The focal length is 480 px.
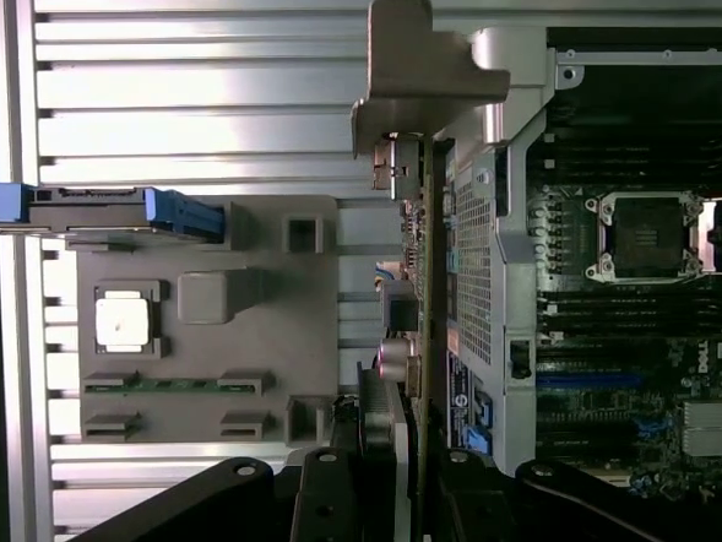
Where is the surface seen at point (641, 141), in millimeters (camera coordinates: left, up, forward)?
(-228, 105, 388)

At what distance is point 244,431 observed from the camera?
1.277ft

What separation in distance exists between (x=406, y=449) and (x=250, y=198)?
0.323 meters

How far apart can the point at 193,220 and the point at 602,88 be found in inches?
10.23

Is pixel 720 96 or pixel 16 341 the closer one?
pixel 720 96

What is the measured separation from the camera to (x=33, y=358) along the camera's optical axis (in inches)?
16.17

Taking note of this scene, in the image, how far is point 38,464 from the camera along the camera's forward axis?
414 millimetres

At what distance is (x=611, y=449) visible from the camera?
0.396m

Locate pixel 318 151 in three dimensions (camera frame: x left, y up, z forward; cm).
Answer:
(3.6, 10.1, 40.9)

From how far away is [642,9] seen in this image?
0.404 metres

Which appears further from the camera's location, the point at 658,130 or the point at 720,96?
the point at 658,130

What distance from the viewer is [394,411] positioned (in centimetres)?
12.6

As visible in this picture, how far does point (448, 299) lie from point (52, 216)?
27.7 cm

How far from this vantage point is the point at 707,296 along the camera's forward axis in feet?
1.289

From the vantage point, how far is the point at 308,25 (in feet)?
1.332

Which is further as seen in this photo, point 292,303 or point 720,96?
point 292,303

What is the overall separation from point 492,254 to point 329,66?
0.238 meters

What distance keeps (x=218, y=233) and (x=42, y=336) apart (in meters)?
0.192

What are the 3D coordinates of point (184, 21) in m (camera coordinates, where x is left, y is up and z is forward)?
(0.149, 0.211, 0.407)

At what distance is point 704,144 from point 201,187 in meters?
0.416

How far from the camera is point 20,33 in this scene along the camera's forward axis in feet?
1.337
